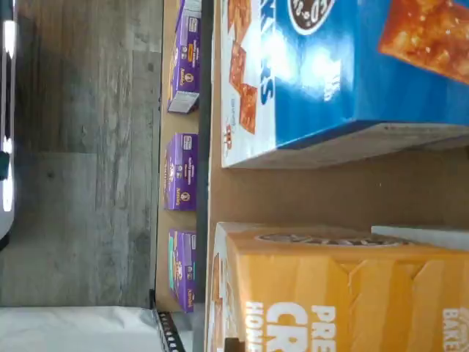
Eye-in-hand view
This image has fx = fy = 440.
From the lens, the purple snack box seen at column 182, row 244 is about 31.1 inches away.
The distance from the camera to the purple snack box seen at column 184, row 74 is 31.1 inches.
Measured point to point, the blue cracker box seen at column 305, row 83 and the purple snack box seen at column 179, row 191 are 24.2 inches apart.
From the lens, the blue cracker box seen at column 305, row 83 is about 7.0 inches away.
